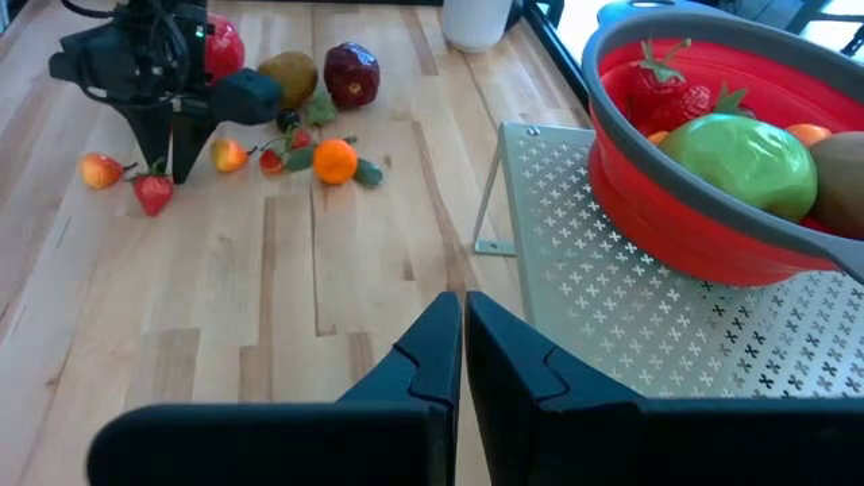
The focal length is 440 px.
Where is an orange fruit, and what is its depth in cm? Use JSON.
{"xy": [335, 161], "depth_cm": 42.6}
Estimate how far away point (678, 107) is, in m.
0.263
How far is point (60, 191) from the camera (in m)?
0.403
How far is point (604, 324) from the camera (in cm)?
22.5
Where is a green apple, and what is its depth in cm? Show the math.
Position in the image: (736, 159)
Opposite edges: (684, 126), (816, 192)
Size in pixels = √((816 − 684)² + (192 − 126)²) = 148 px
True size ≈ 6.8 cm
Distance from the camera = focal length × true size ÷ size in pixels = 440 × 6.8 ÷ 148 = 20.2 cm
